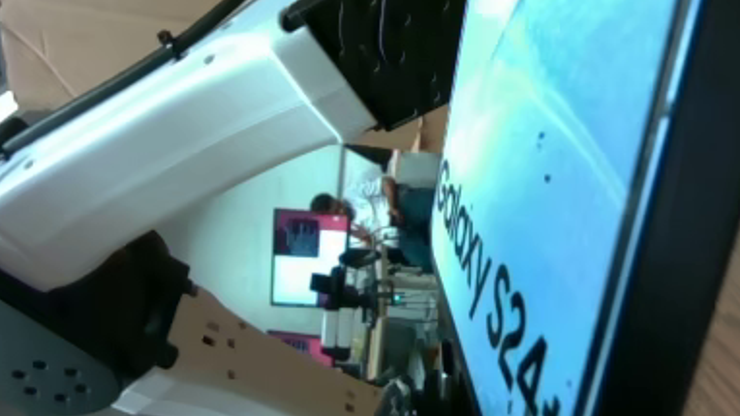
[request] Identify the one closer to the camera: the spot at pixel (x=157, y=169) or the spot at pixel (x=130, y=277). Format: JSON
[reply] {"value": "spot at pixel (x=157, y=169)"}
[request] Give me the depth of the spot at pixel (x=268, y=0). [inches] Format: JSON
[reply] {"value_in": 9.8}
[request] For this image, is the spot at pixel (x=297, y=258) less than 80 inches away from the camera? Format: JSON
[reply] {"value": false}
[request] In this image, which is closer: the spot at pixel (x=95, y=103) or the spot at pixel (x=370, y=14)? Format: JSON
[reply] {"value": "spot at pixel (x=370, y=14)"}
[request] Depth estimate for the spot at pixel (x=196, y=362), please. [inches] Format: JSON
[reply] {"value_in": 14.5}
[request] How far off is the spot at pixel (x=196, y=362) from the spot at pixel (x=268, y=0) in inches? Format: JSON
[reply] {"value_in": 8.4}
